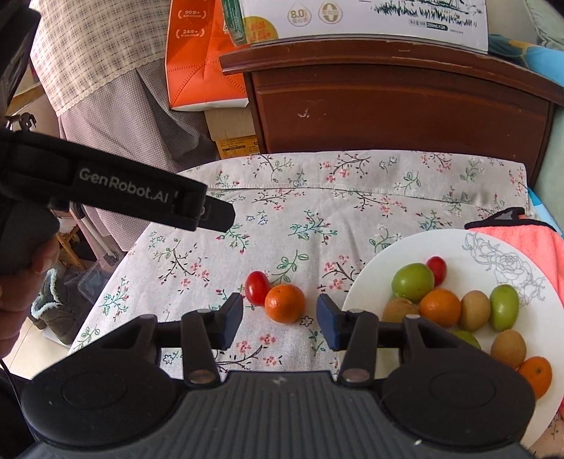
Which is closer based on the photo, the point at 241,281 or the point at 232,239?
the point at 241,281

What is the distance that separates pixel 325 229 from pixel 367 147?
0.142m

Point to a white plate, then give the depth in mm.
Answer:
(454, 247), 194 mm

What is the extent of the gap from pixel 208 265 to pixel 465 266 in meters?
0.237

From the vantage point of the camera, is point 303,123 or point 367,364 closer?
point 367,364

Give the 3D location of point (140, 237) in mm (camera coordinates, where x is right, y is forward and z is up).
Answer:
(-175, 303, 0)

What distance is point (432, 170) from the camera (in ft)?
0.877

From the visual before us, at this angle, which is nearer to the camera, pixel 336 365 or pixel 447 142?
pixel 336 365

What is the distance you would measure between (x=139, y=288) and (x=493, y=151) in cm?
47.3

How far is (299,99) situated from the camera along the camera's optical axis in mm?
297

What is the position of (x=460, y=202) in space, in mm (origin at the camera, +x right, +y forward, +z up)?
(224, 264, 43)

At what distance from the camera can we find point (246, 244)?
0.259 meters

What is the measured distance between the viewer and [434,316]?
14.4 centimetres

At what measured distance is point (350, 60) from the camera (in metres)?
0.233

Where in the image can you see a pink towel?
[521, 232]

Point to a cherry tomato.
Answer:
(257, 288)

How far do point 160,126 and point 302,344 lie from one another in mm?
472

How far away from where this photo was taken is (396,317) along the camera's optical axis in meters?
0.150

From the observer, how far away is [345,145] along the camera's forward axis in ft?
1.063

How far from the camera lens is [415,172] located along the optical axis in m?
0.275
